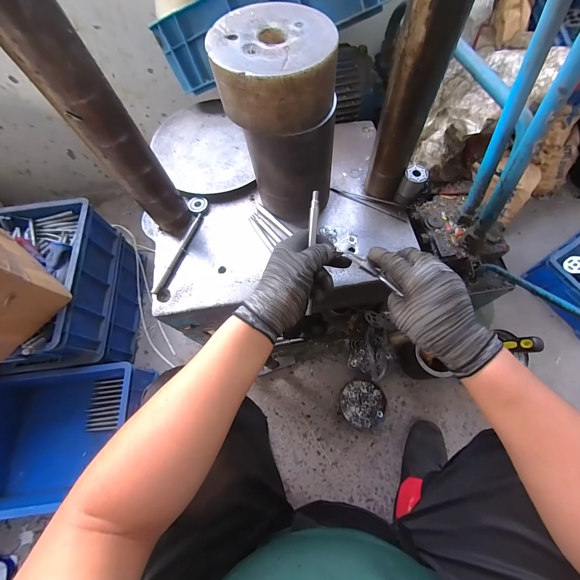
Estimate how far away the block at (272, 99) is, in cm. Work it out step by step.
Edges: (291, 2), (281, 220)
Physical size ≈ 33.2 cm
Apparent size = √((291 - 281)² + (220 - 2)²) = 218 px
Focal length ≈ 280 px
Depth = focal length × physical size / apparent size = 280 × 33.2 / 218 = 42.6 cm
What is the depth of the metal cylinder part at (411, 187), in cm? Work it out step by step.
Edges: (420, 165), (403, 205)
Physical size ≈ 7.8 cm
Apparent size = √((420 - 403)² + (205 - 165)²) = 43 px
Depth = focal length × physical size / apparent size = 280 × 7.8 / 43 = 50.8 cm
